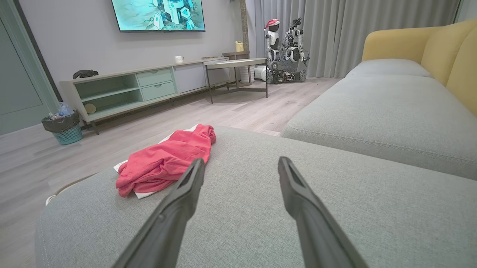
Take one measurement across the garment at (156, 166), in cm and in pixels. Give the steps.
Real size ≈ 23.0 cm
Edges: (116, 187), (215, 136)
Size in the image = √((215 - 116)² + (187 - 136)²) = 111 px
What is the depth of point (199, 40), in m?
2.732
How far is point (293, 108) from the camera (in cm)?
188.4
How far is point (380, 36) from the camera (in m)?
2.118
